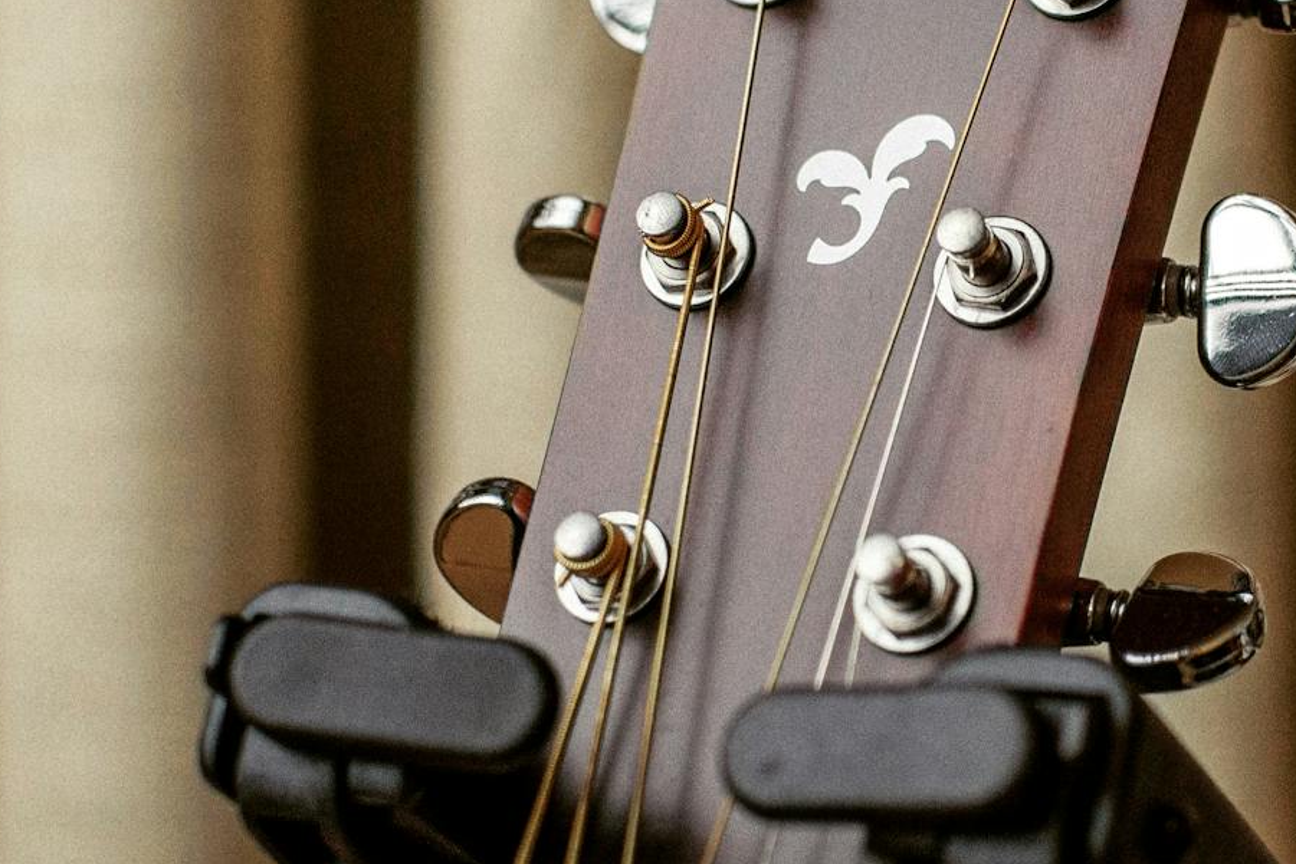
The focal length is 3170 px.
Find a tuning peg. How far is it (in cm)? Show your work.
Position in the image: (1173, 621)
Endpoints: (1065, 630), (1259, 614)
Apparent size = √((1259 - 1065)² + (630 - 614)²) = 195 px
Physical size ≈ 2.3 cm
Depth = focal length × physical size / apparent size = 3170 × 2.3 / 195 = 37.4 cm
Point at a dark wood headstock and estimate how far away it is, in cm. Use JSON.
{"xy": [847, 92], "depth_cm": 40.5}
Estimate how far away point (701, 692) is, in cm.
38.2
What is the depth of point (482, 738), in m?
0.343
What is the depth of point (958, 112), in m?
0.398
